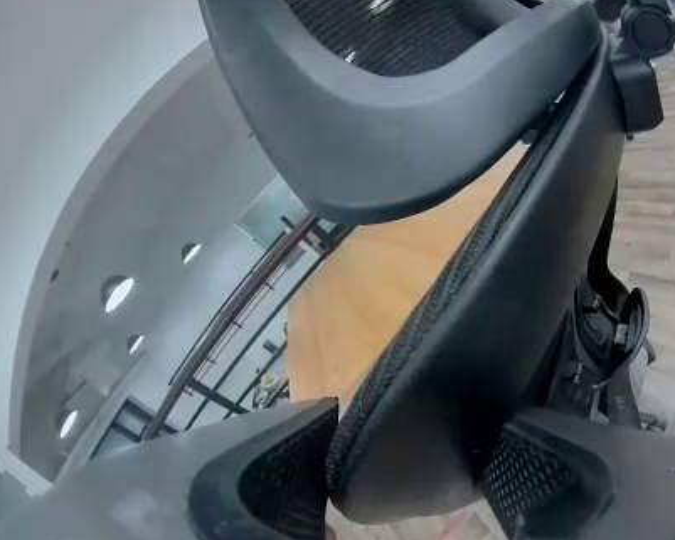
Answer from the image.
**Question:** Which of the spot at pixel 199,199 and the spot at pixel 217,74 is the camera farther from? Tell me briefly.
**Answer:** The spot at pixel 199,199 is more distant.

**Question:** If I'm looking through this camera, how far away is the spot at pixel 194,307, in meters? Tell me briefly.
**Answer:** Its depth is about 6.23 metres.

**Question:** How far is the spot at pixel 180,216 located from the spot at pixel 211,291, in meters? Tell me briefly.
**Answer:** My estimate is 2.14 metres.

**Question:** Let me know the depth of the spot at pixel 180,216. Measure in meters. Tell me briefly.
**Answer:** 5.08 metres from the camera.

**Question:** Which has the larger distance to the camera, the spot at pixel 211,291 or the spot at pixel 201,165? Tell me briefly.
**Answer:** The spot at pixel 211,291 is further.

